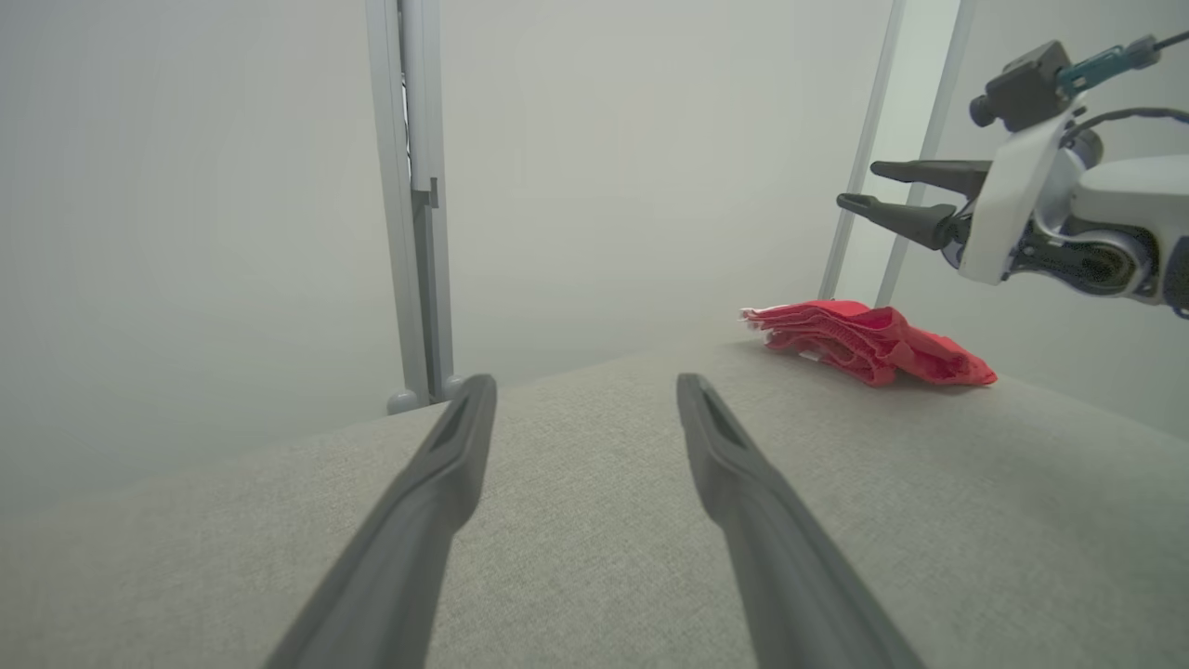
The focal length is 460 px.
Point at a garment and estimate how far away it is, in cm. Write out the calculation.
Pixel: (868, 343)
Opposite edges: (773, 307), (986, 385)
Span in pixels = sqrt((986 - 773)^2 + (385 - 307)^2) = 227 px
Physical span ≈ 19.1 cm
Distance from the camera = focal length * physical span / span in pixels = 460 * 19.1 / 227 = 38.7 cm
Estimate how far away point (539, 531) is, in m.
0.204
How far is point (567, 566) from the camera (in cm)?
18.7
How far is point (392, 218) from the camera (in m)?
0.520
